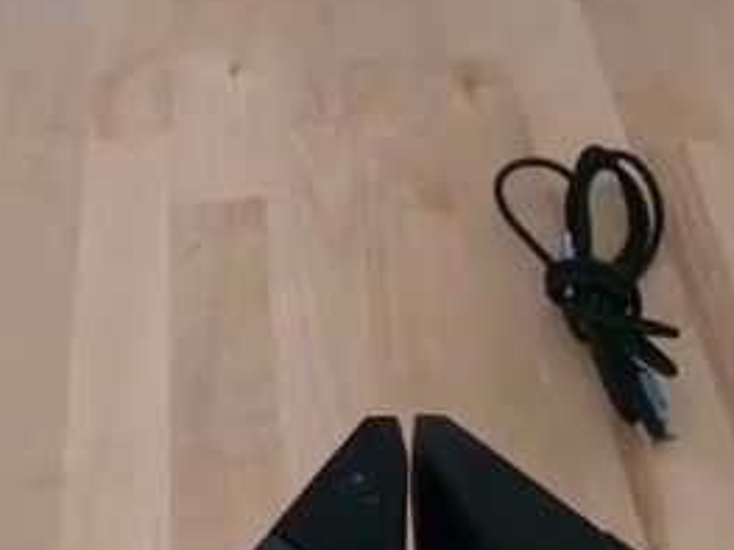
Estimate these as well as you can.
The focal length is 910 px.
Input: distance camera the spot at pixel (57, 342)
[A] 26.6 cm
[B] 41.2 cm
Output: [B] 41.2 cm
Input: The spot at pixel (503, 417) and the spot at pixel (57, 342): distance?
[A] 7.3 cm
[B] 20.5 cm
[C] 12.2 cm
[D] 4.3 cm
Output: [B] 20.5 cm
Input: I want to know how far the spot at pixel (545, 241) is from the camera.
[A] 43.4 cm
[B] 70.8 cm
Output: [A] 43.4 cm
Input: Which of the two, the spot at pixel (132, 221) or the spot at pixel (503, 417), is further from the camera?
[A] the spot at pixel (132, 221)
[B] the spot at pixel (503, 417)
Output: [A] the spot at pixel (132, 221)
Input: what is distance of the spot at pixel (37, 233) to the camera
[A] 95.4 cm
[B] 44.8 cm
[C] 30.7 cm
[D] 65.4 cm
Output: [B] 44.8 cm
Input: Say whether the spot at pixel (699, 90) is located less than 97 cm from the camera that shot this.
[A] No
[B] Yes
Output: [B] Yes
